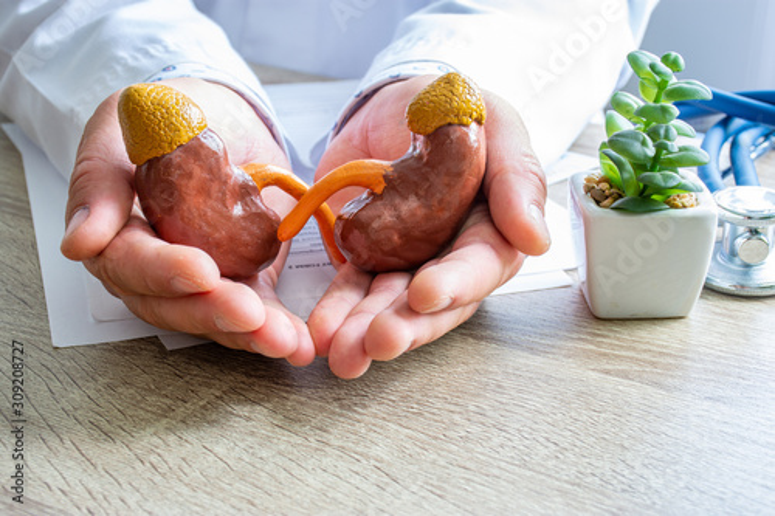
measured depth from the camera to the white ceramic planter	0.604 m
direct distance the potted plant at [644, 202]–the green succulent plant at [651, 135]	0.036 m
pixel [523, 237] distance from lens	0.575 m
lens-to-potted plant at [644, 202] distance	0.597 m
